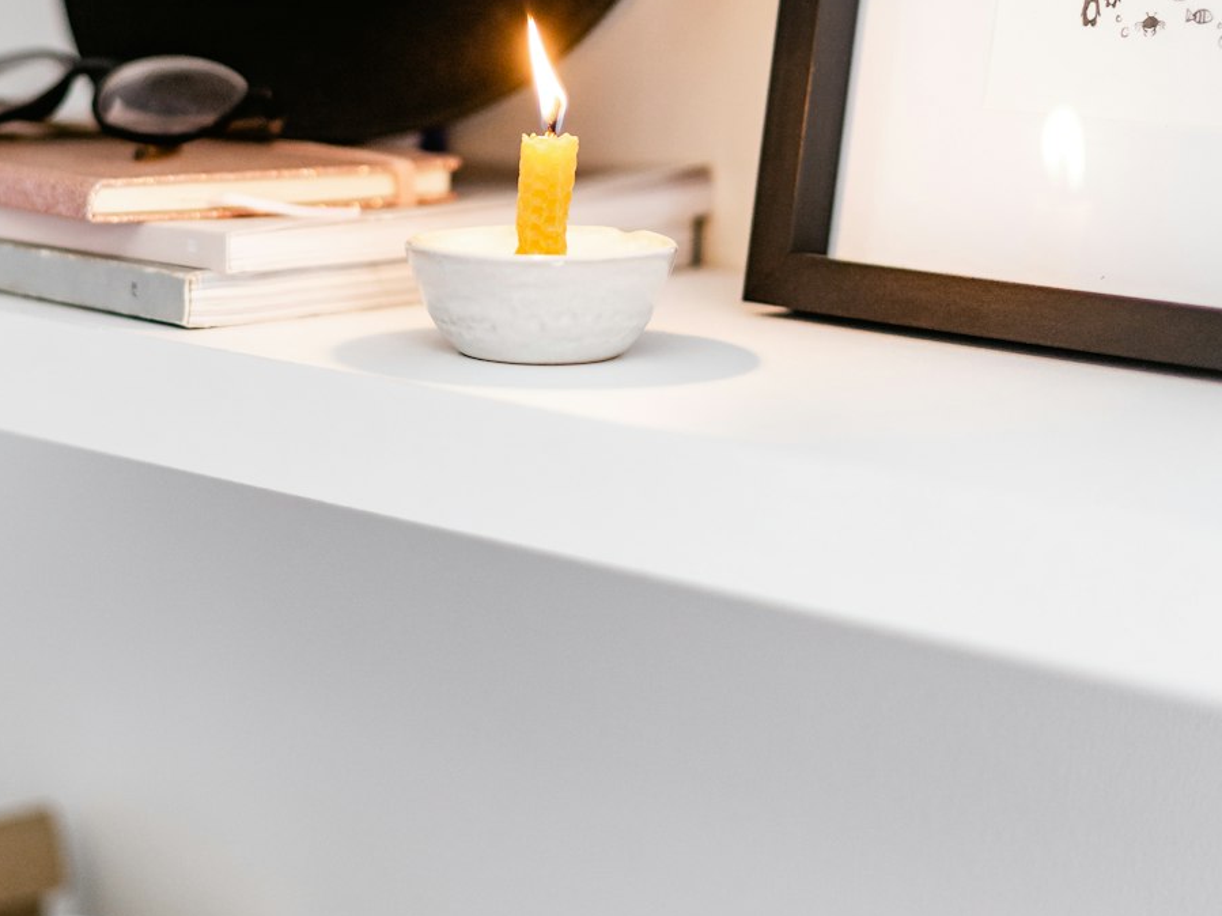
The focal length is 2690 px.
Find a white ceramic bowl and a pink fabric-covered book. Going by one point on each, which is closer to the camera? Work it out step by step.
White ceramic bowl: at (540, 291), depth ≈ 85.2 cm
Pink fabric-covered book: at (123, 171), depth ≈ 95.3 cm
Comparison: 85.2 < 95.3
Closer to the camera: white ceramic bowl
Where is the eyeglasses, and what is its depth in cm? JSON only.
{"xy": [116, 94], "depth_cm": 101.5}
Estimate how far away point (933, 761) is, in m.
1.006
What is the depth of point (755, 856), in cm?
104.4
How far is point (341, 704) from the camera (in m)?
1.165
